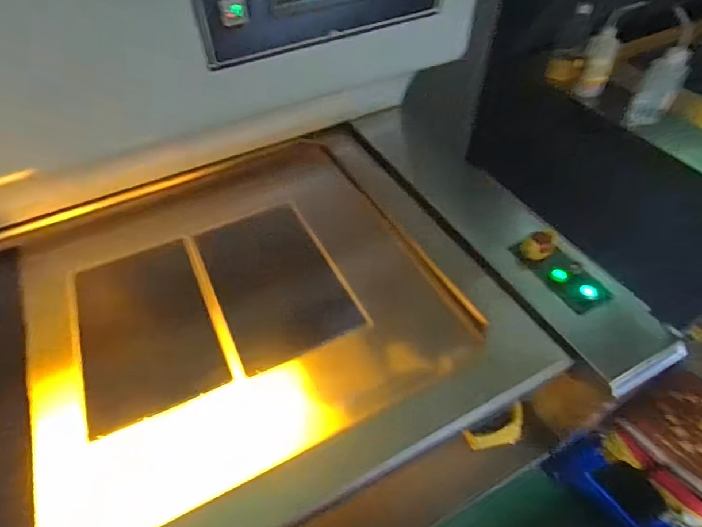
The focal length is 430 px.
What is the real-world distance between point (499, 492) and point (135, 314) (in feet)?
2.866

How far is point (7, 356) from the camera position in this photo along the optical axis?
3.282ft

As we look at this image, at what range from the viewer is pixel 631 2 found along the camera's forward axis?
3.559 ft

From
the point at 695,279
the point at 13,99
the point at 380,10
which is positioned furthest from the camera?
the point at 695,279

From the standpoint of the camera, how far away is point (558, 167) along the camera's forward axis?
135.8 centimetres

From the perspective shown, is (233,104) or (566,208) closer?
(233,104)

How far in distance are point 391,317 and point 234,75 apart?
25.82 inches

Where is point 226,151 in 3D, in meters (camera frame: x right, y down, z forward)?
(-0.306, -0.272, 1.049)

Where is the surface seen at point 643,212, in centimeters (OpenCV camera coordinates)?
(79.4, -13.7, 119.7)

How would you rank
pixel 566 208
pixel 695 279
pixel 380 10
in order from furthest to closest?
pixel 566 208 > pixel 695 279 > pixel 380 10

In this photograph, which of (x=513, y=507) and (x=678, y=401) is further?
(x=678, y=401)

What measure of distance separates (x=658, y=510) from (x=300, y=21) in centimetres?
158.3

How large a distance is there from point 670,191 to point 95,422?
4.715 ft

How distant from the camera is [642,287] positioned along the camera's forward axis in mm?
1345

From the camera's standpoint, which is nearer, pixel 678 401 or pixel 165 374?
pixel 165 374

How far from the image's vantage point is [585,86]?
1.226m

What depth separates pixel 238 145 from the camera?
3.450 feet

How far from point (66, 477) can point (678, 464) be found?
1406 mm

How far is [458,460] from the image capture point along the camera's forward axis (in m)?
0.909

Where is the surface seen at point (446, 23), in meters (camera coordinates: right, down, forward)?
(0.199, -0.503, 0.925)

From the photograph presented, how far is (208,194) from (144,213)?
0.506 feet

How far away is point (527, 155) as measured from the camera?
57.54 inches

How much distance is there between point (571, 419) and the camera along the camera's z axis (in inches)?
31.95
